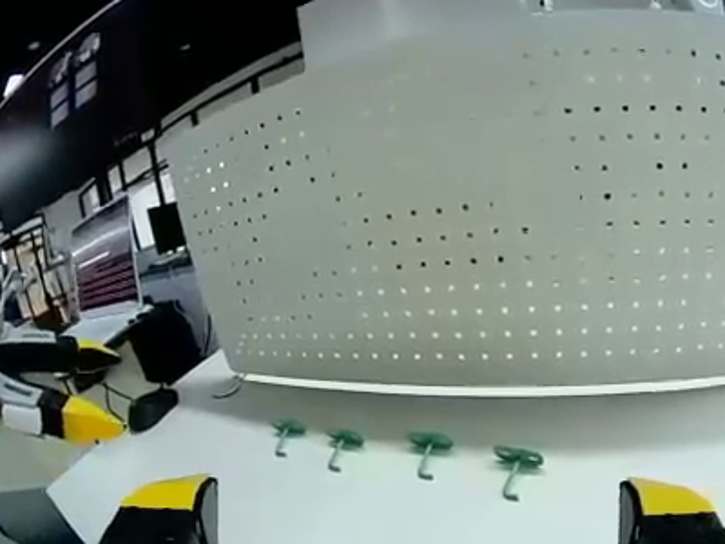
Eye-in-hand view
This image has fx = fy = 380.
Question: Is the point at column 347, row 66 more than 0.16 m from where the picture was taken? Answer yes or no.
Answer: yes

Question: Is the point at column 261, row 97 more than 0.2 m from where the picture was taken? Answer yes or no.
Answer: yes

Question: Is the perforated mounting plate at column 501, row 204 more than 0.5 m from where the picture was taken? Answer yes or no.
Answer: no

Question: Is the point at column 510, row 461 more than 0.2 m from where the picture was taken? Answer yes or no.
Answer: yes

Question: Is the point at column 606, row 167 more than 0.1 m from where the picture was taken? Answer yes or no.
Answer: yes

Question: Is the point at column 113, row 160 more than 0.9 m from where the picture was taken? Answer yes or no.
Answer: no

